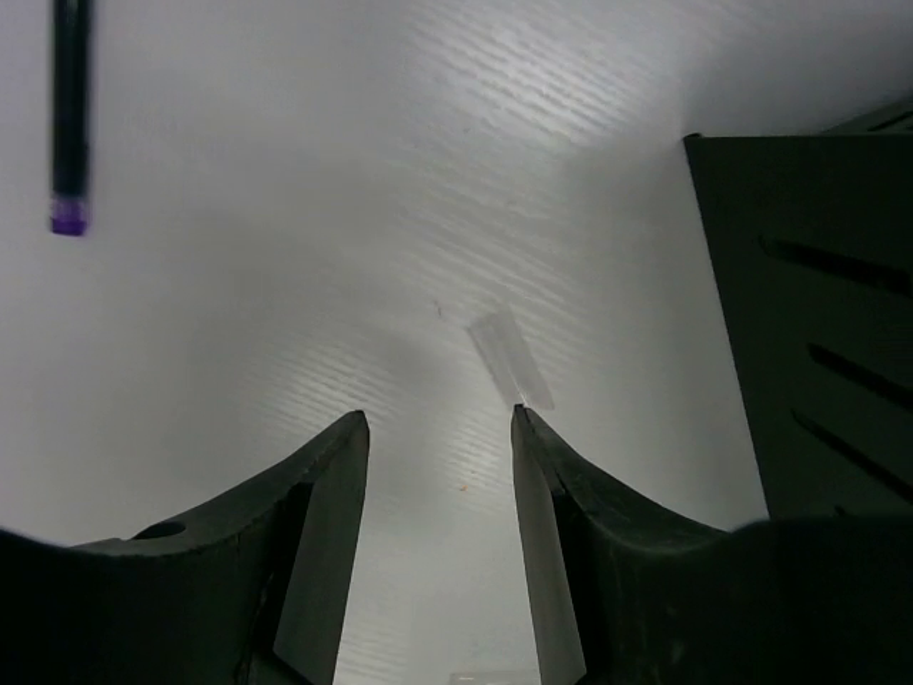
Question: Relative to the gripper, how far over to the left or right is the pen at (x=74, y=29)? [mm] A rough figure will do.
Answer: left: 105 millimetres

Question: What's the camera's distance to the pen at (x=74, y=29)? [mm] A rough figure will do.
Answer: 161 millimetres

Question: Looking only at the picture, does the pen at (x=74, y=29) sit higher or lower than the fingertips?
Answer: higher

